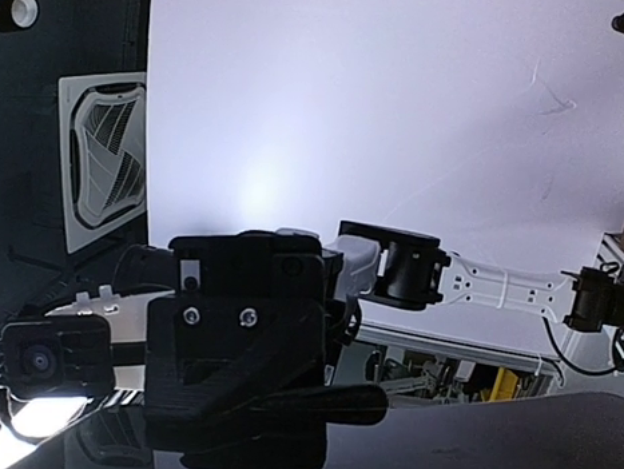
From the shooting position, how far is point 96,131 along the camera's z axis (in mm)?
2288

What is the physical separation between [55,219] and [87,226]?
43.7 centimetres

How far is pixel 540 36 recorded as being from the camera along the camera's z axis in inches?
25.48

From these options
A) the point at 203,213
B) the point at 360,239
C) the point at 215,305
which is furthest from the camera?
the point at 203,213

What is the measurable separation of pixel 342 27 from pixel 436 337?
61.4 centimetres

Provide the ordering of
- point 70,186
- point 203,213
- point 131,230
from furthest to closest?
point 131,230 → point 70,186 → point 203,213

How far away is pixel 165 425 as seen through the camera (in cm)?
9.9

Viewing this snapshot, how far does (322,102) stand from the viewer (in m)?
0.779

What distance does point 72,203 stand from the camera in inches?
87.64

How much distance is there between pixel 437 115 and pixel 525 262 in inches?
12.49

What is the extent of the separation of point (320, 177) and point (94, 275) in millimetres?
2565

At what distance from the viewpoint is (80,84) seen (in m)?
2.092

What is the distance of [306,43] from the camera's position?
0.750 metres

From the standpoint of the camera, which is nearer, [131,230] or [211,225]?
[211,225]

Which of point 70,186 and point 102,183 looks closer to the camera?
point 70,186

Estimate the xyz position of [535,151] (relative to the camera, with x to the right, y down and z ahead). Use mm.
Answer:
(385, -147, 714)

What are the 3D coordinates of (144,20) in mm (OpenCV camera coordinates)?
(-1145, -1481, 2752)

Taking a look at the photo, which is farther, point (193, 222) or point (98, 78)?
point (98, 78)

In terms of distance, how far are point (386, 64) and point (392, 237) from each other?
0.352 metres

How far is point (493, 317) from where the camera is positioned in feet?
2.717

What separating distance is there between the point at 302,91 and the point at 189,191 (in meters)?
0.311

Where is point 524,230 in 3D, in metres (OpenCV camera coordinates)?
(0.386, -0.011, 0.765)

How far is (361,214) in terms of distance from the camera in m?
0.832
